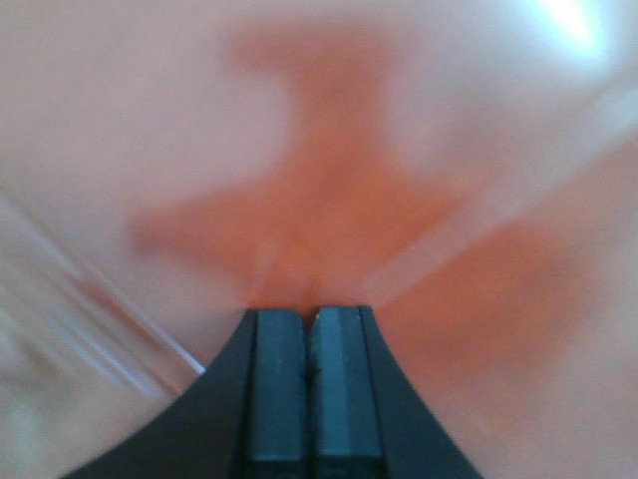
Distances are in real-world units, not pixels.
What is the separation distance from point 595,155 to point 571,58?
2.3cm

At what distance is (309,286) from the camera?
4.59 inches

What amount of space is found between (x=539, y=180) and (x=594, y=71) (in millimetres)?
25

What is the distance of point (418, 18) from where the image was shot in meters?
0.10

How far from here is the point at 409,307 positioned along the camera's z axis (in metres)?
0.12

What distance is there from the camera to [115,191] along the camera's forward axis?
0.11 metres

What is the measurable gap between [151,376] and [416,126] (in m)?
0.09

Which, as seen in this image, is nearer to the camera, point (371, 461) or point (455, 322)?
point (371, 461)

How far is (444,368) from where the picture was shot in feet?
0.41

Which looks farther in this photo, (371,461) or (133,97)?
(133,97)

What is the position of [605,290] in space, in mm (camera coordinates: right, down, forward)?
(70, 17, 118)

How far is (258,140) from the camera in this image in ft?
0.36

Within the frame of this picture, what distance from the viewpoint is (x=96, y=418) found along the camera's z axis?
12.6cm

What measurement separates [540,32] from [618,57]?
1.8cm

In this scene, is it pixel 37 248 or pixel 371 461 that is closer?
pixel 371 461

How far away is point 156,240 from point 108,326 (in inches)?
1.02

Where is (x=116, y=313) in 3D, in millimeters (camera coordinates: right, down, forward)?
(-46, 23, 120)

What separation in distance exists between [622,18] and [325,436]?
0.324 feet

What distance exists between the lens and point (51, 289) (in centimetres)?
11.8

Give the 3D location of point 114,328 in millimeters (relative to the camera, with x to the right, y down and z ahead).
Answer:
(-47, 27, 121)

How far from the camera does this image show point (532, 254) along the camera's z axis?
11.7cm
